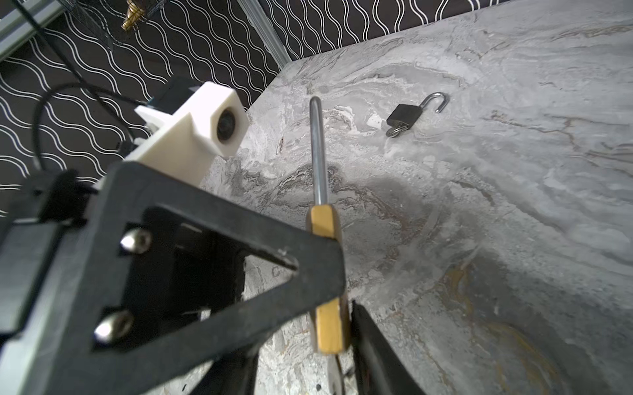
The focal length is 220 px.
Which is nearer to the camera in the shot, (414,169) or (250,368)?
(250,368)

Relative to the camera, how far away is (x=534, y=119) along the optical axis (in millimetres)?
208

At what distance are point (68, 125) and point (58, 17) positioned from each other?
7.79 inches

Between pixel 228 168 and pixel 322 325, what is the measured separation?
0.479 meters

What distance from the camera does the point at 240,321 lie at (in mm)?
62

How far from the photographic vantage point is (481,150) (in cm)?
21.7

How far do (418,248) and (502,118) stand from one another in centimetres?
14.9

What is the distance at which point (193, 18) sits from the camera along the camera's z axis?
56.3cm

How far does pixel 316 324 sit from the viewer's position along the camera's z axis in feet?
0.236

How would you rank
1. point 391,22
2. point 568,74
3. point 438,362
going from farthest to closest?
point 391,22
point 568,74
point 438,362

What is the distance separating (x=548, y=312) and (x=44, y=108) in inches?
31.51

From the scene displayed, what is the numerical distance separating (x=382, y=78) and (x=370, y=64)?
6.6 centimetres

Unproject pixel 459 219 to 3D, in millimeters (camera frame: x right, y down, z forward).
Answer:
(120, 17, 195)

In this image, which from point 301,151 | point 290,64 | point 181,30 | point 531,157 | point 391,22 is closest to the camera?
point 531,157

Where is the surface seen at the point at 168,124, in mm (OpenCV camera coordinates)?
(-77, -36, 111)

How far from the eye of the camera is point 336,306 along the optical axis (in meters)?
0.073

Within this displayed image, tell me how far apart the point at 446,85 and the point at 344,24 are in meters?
0.372

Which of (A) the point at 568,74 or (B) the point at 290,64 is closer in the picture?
(A) the point at 568,74

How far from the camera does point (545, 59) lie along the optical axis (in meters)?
0.235

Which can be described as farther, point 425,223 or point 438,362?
point 425,223

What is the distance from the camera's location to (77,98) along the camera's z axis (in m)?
0.456

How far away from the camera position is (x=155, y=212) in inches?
2.69

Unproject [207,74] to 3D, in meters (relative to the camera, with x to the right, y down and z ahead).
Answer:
(-0.317, -0.335, 0.617)
